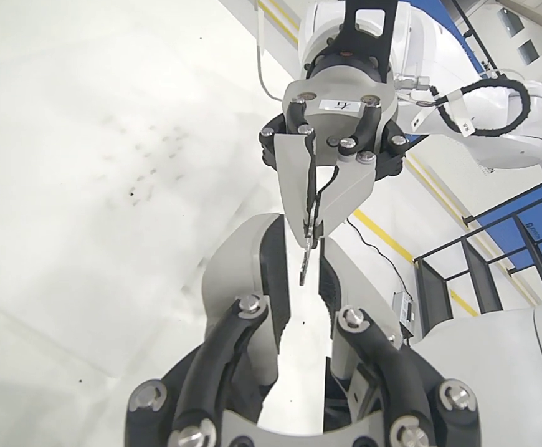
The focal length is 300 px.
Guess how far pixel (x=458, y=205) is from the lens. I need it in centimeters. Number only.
376

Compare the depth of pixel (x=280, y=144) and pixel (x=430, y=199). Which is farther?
pixel (x=430, y=199)

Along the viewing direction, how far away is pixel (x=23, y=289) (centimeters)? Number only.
17

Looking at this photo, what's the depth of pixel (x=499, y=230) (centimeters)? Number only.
317

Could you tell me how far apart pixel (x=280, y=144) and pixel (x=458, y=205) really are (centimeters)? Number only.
440

